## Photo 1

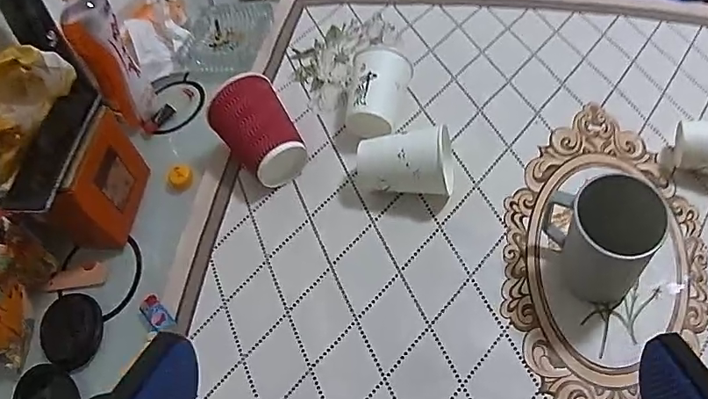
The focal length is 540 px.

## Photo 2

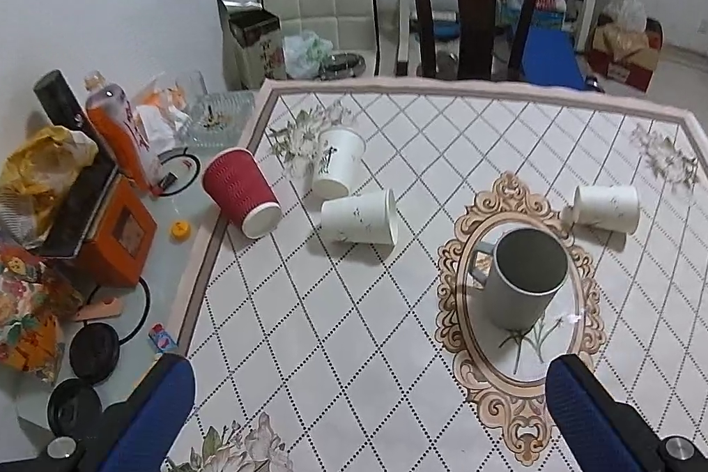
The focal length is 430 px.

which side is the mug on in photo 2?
right
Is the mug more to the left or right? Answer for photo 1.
right
